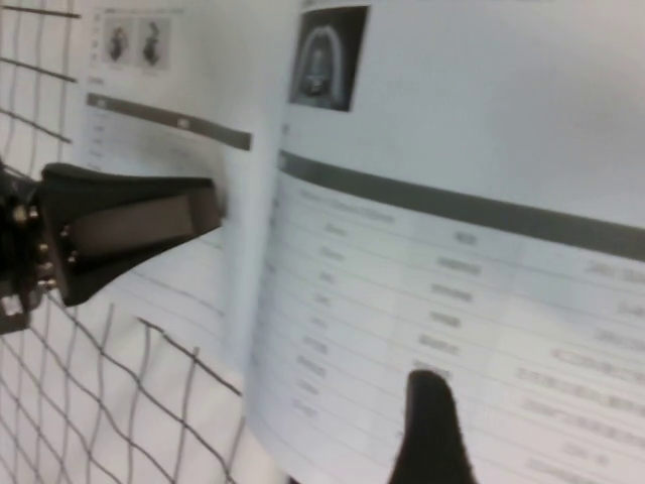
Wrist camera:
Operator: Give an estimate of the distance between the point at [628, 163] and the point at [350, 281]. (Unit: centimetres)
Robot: Close to 10.0 cm.
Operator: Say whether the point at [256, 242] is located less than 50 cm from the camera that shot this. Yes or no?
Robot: Yes
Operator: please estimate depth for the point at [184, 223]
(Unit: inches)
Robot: I'd estimate 10.9 in.
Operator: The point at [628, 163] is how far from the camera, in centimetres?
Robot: Depth: 15.5 cm.
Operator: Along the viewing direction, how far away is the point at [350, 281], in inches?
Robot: I'd estimate 8.8 in.
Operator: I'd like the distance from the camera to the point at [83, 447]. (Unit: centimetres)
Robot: It's roughly 43.9 cm from the lens.
